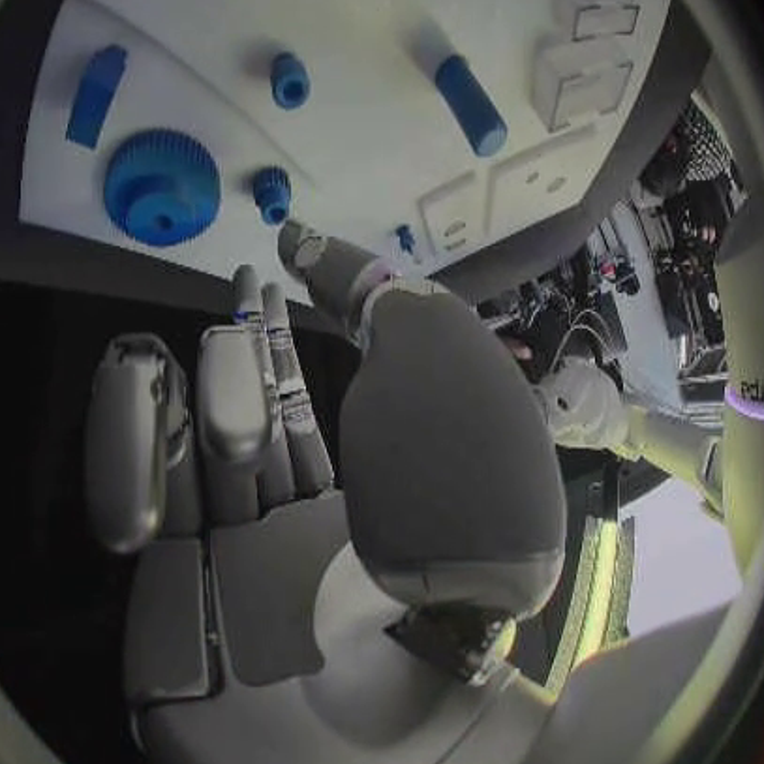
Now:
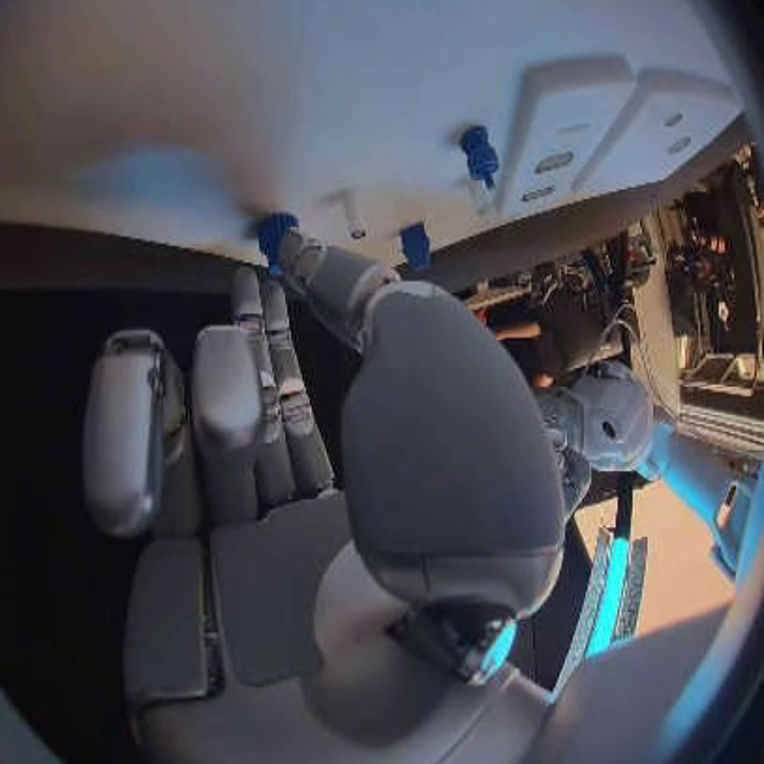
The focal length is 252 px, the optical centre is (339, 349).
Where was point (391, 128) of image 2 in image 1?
[359, 234]
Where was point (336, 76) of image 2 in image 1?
[334, 222]
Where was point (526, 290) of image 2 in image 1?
[515, 316]
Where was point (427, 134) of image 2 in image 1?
[376, 233]
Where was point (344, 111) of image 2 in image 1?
[337, 232]
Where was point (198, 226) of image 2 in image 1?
[266, 279]
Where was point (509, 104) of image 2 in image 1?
[414, 211]
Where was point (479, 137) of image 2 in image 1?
[403, 229]
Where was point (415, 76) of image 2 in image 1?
[365, 216]
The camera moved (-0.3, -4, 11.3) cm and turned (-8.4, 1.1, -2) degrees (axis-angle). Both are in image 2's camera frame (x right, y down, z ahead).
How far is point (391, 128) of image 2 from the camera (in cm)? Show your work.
In image 1: (359, 234)
Lens distortion: too large to triangulate
Estimated depth ≈ 8.0 cm
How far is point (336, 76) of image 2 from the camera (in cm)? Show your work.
In image 1: (334, 222)
Lens distortion: too large to triangulate
Estimated depth ≈ 5.5 cm
